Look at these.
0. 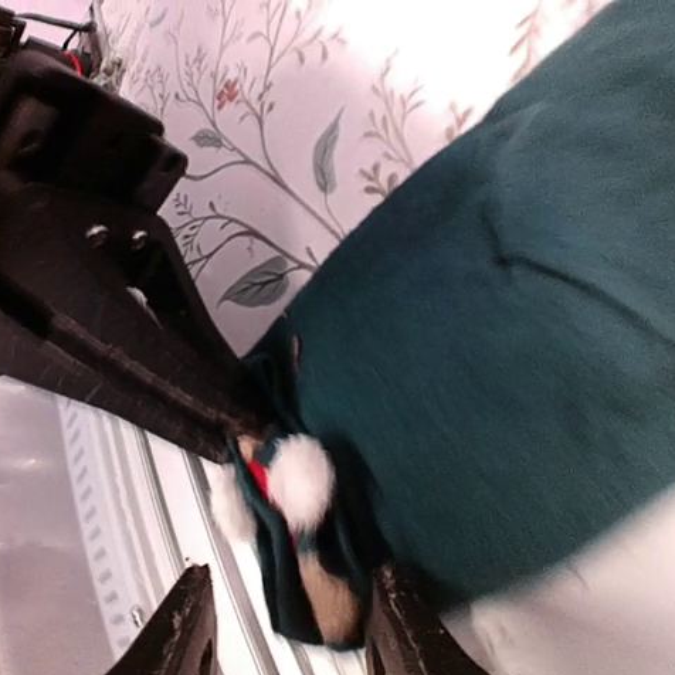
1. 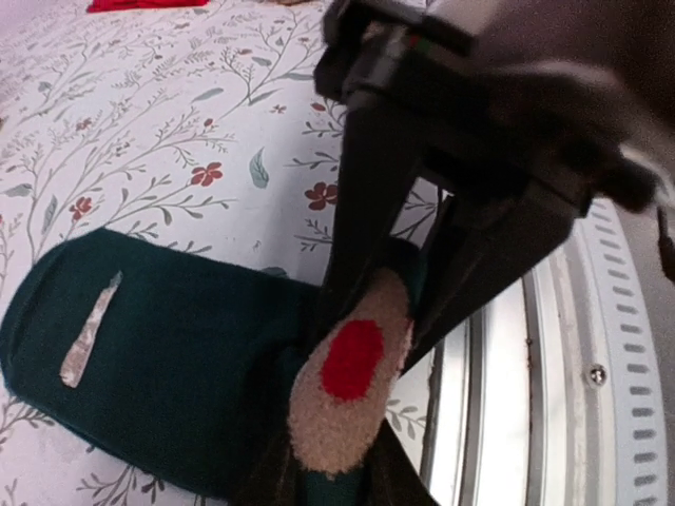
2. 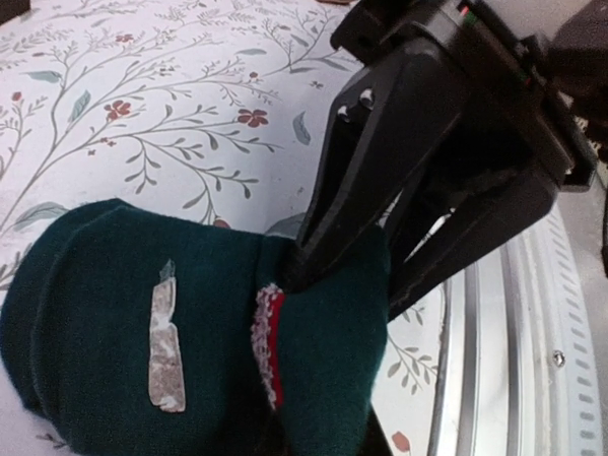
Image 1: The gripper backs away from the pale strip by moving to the right.
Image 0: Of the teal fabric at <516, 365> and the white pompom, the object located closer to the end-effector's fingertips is the white pompom.
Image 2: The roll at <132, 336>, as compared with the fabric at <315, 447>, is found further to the left in the image.
